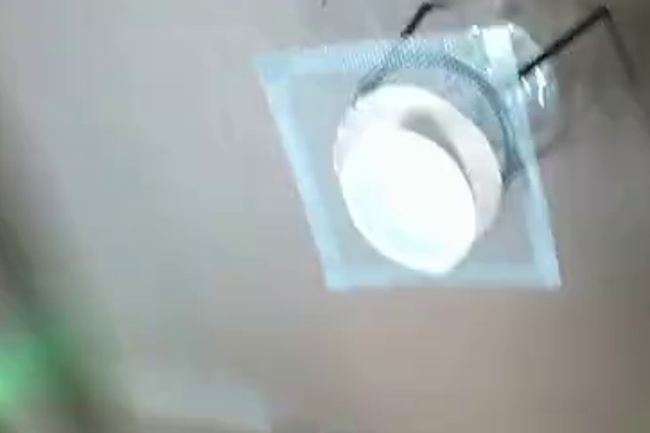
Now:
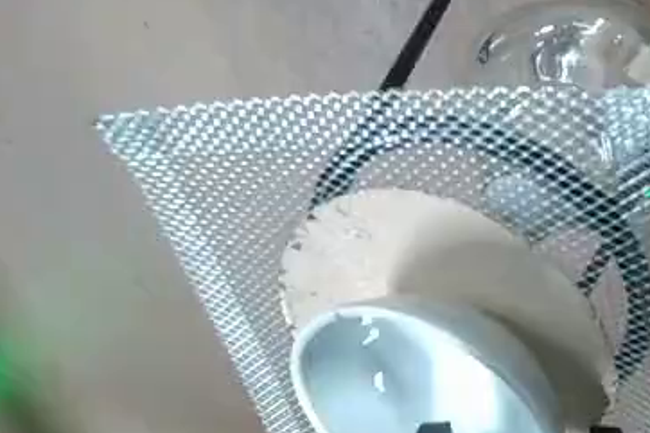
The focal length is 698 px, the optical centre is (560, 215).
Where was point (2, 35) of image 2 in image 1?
[118, 52]
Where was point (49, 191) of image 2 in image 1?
[129, 167]
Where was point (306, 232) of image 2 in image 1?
[353, 116]
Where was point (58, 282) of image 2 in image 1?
[121, 243]
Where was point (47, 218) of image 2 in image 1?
[123, 189]
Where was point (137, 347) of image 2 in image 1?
[178, 295]
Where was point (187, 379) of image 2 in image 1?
[216, 320]
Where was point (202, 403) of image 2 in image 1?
[225, 341]
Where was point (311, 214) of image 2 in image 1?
[356, 105]
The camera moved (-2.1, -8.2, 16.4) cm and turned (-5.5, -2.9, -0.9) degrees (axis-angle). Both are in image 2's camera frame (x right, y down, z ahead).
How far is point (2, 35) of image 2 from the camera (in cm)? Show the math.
In image 1: (118, 52)
Lens distortion: small
Corrected for the turn = (118, 52) rotated by (5.5, 2.9, 0.9) degrees = (158, -21)
Disparity in x = 158 - 2 = 156 px
Pixels from centre = 158 - 560 = -402 px
Depth = (focal length * move right - pixels from centre * move ahead) / disparity = (698 * (-2.1) - (-402) * 16.4) / 156 = (-1465.8 - (-6592.8)) / 156 = 5127 / 156 = 32.9 cm
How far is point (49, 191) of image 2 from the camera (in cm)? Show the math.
In image 1: (129, 167)
Lens distortion: too large to triangulate
Depth by eye ~ 38.8 cm
